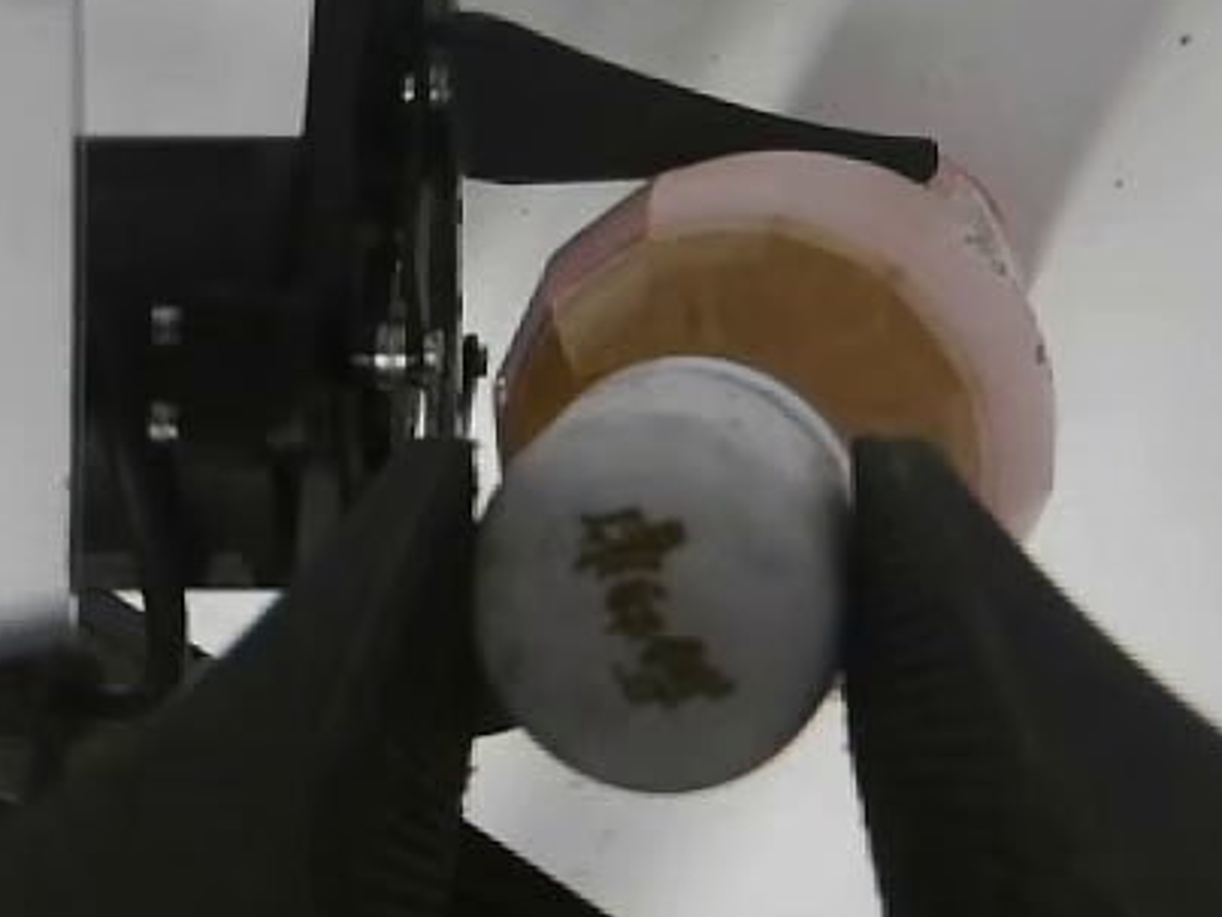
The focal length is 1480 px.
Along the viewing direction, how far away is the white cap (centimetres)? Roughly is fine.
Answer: 11
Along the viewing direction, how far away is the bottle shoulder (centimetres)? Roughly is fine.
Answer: 15
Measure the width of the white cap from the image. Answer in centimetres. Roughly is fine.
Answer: 3
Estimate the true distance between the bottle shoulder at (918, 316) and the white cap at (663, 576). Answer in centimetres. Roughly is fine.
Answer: 5
